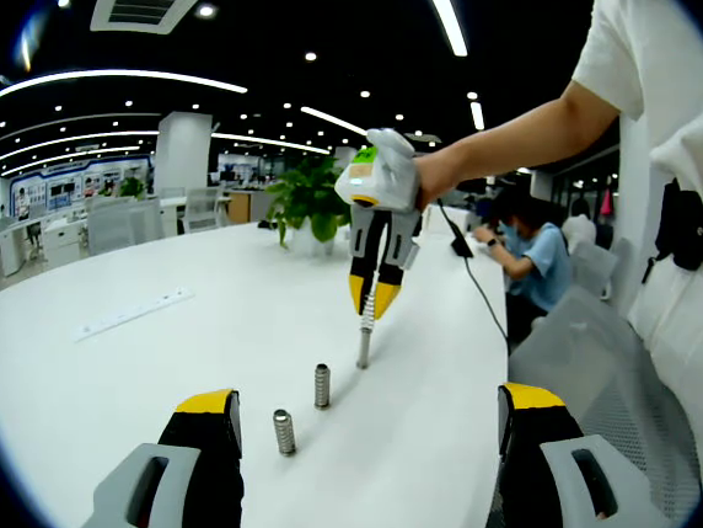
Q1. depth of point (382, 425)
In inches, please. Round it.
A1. Looks like 9 inches.

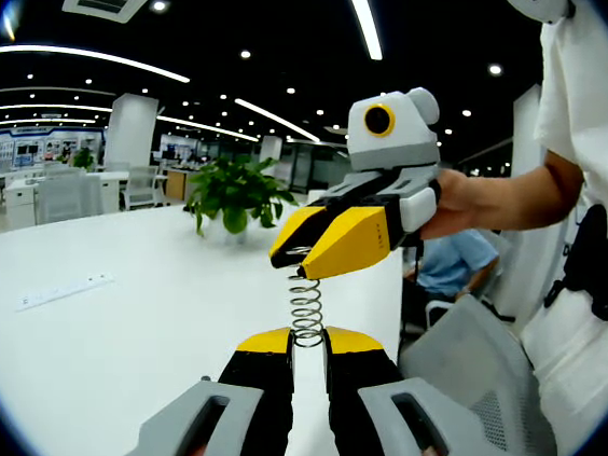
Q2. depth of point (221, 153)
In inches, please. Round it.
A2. Looks like 233 inches.

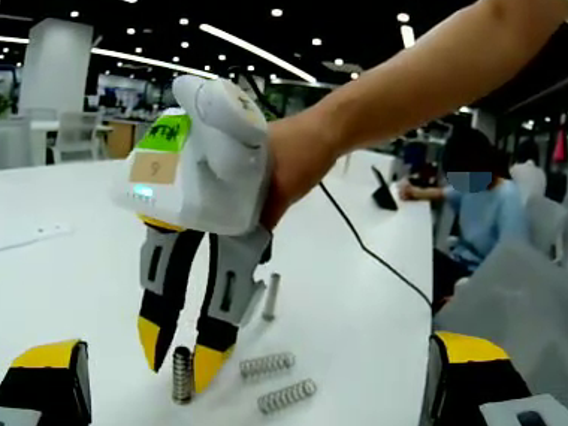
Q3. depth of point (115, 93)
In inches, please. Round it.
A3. Looks like 208 inches.

